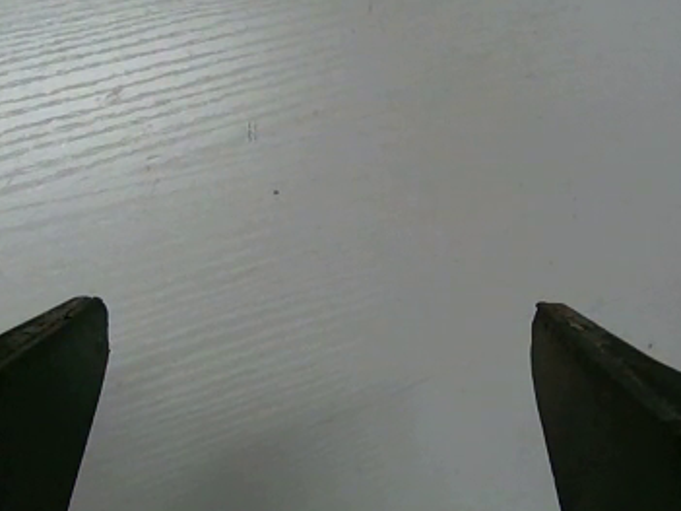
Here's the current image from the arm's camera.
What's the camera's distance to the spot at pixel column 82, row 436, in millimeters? Depth: 140 millimeters.
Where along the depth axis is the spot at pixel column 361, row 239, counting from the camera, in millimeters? About 286 millimeters.
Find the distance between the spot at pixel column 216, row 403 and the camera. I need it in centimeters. About 26.5 centimeters.
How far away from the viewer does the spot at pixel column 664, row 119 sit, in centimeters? Its depth is about 34.3 centimeters.
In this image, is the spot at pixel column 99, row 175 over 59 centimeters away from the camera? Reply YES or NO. NO
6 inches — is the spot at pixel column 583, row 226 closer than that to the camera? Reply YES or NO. NO
